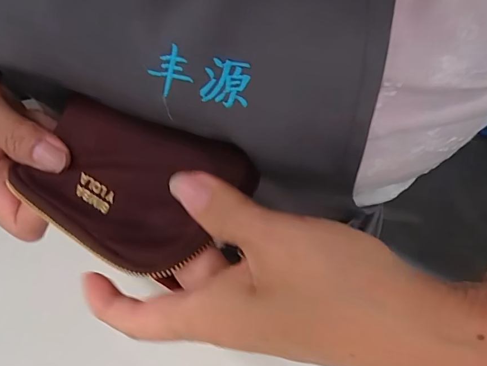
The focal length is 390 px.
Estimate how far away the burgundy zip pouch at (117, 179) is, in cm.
18.5
